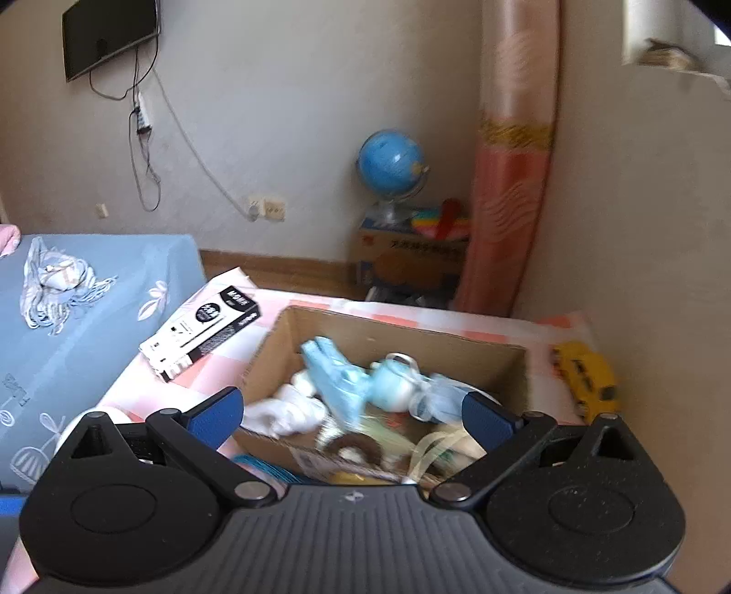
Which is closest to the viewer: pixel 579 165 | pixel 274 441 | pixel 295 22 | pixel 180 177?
pixel 274 441

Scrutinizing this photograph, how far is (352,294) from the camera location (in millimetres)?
1342

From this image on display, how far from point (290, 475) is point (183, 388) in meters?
0.170

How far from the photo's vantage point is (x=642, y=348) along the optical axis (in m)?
0.259

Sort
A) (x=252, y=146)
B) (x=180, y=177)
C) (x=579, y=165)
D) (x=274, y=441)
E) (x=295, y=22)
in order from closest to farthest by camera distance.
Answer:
(x=274, y=441) < (x=579, y=165) < (x=295, y=22) < (x=252, y=146) < (x=180, y=177)

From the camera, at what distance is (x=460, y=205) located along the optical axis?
1.072 metres

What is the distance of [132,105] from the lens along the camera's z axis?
1.057 metres

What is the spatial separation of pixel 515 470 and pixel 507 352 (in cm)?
24.0

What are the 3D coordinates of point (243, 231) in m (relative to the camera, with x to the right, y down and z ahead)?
(-0.481, -0.349, 1.392)

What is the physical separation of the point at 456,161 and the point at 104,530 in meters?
1.171

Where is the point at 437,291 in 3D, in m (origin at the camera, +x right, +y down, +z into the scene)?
(0.257, -0.065, 1.050)

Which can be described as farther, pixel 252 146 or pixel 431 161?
pixel 252 146

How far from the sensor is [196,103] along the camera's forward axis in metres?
1.034

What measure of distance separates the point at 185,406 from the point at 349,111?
102.1 cm

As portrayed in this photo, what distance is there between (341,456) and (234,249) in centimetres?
141.2

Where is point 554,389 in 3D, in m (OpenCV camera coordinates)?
(0.216, 0.084, 0.317)

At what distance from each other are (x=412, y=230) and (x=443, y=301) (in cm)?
25.0

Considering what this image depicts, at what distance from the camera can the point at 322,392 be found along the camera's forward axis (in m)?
0.284

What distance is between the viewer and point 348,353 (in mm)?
334

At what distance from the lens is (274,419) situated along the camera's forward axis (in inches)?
9.31

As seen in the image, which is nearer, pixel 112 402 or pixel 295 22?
pixel 112 402

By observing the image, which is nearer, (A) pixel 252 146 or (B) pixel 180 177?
(A) pixel 252 146

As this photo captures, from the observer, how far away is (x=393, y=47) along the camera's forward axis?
81.2 centimetres
